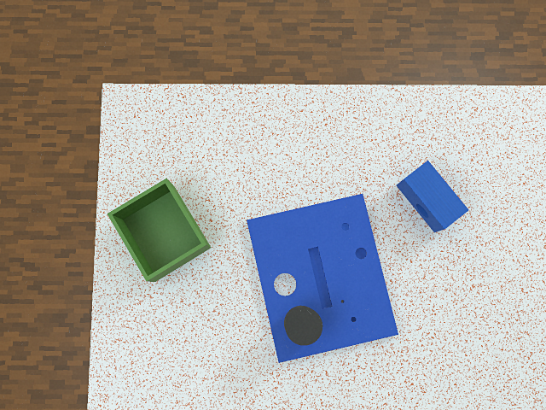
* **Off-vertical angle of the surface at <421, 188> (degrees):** 90
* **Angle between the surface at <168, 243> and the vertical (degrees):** 90
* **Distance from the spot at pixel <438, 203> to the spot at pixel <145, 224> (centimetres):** 36.4
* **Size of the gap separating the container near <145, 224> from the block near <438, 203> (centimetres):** 24.9
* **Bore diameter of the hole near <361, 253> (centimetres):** 1.4
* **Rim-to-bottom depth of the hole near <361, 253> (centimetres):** 0.6
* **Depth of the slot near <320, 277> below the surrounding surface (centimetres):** 0.6
